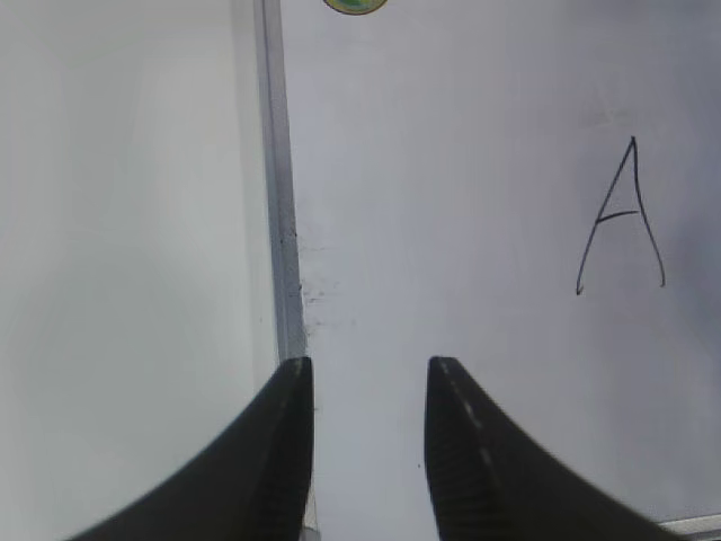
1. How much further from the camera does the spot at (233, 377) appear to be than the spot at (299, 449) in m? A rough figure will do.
By about 0.25m.
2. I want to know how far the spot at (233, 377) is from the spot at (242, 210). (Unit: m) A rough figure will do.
Around 0.11m.
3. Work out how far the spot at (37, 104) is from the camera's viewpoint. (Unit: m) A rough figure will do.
It's roughly 0.35m from the lens.
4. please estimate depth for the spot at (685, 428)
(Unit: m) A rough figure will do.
Around 0.37m.
